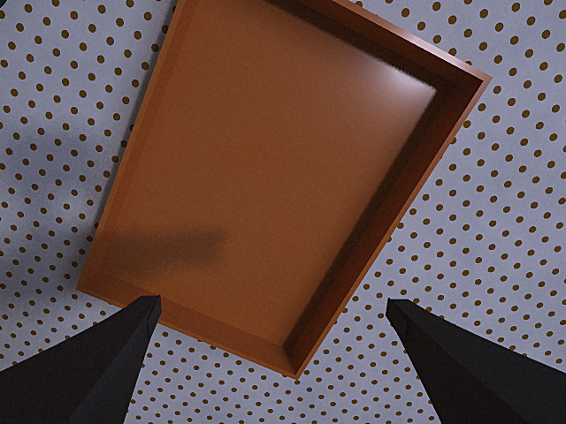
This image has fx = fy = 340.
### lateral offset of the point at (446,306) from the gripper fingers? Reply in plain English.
Just about 16.1 centimetres to the right.

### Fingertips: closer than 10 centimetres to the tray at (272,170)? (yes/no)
no

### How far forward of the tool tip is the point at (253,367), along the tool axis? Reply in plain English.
Roughly 14.9 centimetres ahead of the tips.

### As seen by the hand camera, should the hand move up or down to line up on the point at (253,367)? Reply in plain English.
Move the hand down.

